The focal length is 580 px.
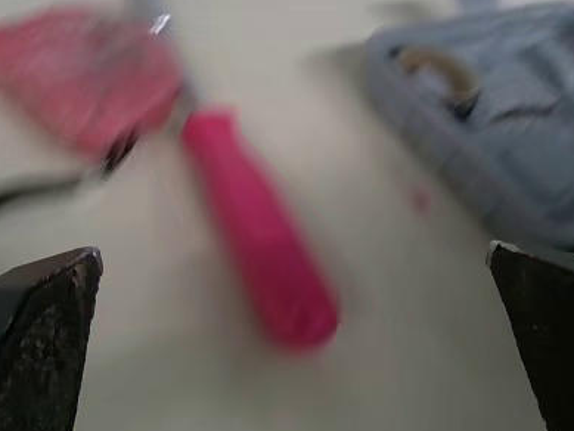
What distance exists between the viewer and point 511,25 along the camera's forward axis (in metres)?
0.324

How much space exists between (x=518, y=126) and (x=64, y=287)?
23.4 cm

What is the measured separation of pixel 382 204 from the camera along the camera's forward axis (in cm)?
21.2

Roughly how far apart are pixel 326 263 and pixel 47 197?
3.40 inches

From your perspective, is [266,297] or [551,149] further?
[551,149]

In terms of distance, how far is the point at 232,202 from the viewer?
6.68 inches

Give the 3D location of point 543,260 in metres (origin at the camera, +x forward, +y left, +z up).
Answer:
(0.091, -0.039, -0.007)

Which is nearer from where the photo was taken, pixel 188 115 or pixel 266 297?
pixel 266 297

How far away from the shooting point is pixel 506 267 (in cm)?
10.3

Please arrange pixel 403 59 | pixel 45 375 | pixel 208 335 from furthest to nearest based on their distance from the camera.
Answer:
1. pixel 403 59
2. pixel 208 335
3. pixel 45 375

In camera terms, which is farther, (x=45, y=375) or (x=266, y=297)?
(x=266, y=297)

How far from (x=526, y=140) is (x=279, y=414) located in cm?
17.6

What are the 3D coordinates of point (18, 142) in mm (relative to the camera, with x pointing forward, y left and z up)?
(170, 81, 22)

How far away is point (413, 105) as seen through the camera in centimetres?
24.1

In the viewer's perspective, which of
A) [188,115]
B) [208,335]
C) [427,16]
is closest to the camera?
[208,335]

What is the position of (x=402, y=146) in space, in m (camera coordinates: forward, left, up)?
(0.237, -0.046, 0.028)

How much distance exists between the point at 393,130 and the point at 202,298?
4.75 inches

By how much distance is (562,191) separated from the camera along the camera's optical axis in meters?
0.243

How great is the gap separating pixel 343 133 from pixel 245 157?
2.34 inches

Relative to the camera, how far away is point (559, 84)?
1.003ft

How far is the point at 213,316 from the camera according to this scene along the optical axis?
15.7 centimetres

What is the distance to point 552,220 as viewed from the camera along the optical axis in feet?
0.723

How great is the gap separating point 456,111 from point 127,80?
0.456ft
